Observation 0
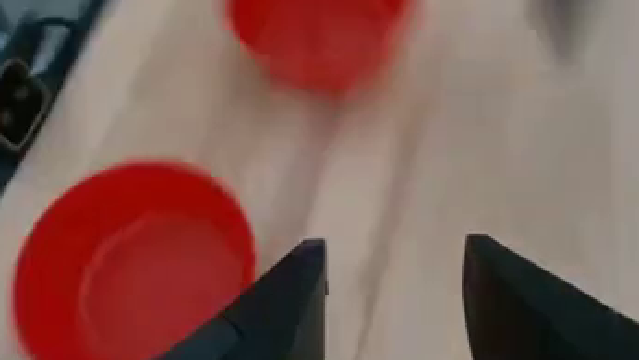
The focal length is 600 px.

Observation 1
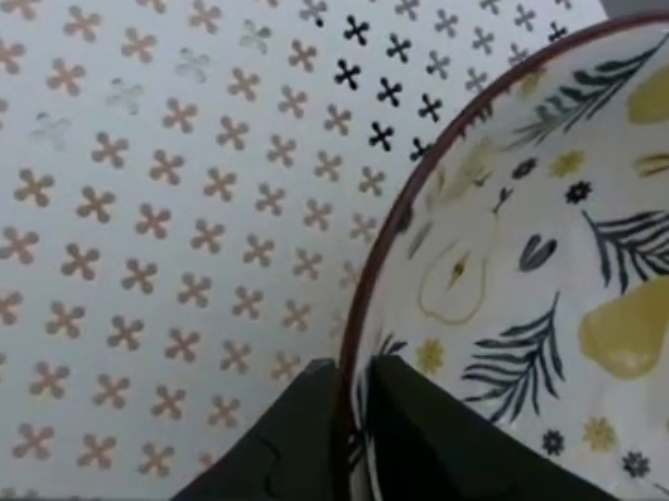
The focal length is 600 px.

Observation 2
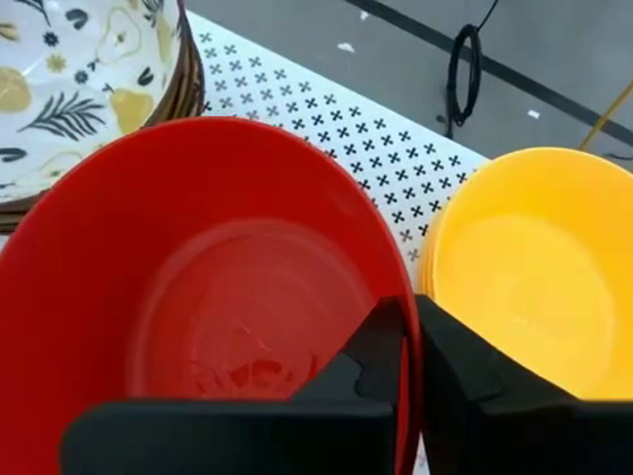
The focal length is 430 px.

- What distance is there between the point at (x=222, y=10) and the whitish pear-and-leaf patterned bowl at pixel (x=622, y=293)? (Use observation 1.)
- 118mm
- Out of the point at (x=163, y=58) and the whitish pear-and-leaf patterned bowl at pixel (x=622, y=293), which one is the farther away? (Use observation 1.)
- the whitish pear-and-leaf patterned bowl at pixel (x=622, y=293)
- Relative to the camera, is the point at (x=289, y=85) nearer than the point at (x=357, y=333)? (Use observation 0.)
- no
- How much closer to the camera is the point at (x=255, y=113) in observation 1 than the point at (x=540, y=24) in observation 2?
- 1434mm
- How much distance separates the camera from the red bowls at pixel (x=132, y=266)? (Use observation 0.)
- 331mm
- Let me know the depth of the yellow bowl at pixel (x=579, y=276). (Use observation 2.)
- 210mm
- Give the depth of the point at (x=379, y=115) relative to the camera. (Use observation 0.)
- 368mm
